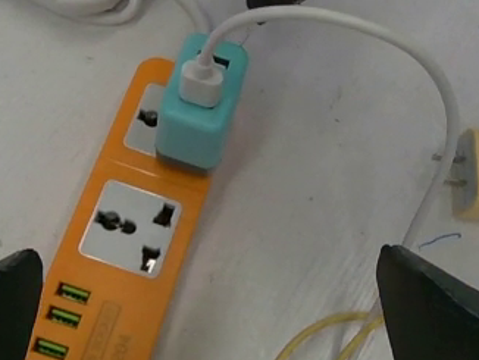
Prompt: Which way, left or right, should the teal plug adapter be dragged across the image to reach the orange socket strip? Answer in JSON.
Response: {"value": "left"}

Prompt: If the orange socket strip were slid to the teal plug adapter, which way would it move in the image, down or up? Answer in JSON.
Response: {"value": "up"}

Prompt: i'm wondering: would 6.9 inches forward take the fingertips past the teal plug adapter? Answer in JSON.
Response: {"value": true}

